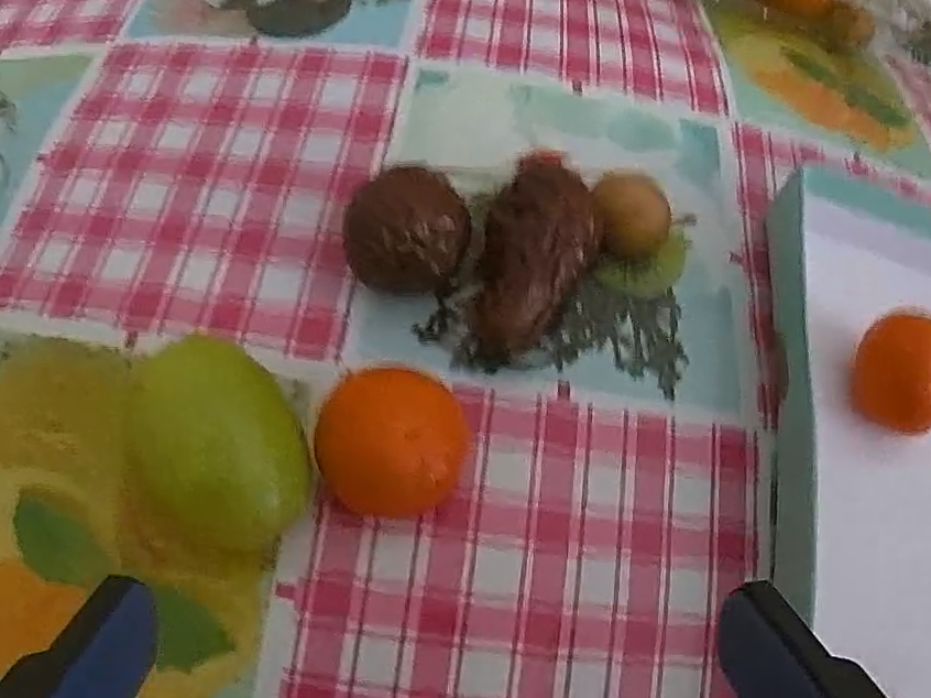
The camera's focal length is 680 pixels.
Operator: Rotating the picture 90 degrees counterclockwise, which would sit farther right, the small brown round fruit at pixel (631,206) or the green fruit at pixel (215,440)?
A. the green fruit
B. the small brown round fruit
Robot: A
Operator: Looking at a see-through print of this image from the printed side, is the small brown round fruit at pixel (631,206) to the left or right of the dark brown wrinkled fruit at pixel (405,231)?
A. right
B. left
Robot: A
Operator: If a bug swapped left and right in a detector, which object would it wrongly call the left one, the dark brown wrinkled fruit at pixel (405,231) or the small brown round fruit at pixel (631,206)?
A. the small brown round fruit
B. the dark brown wrinkled fruit
Robot: A
Operator: If a loop walks image rows from top to bottom, which of the small brown round fruit at pixel (631,206) or the green fruit at pixel (215,440) does it hit first?
A. the small brown round fruit
B. the green fruit
Robot: A
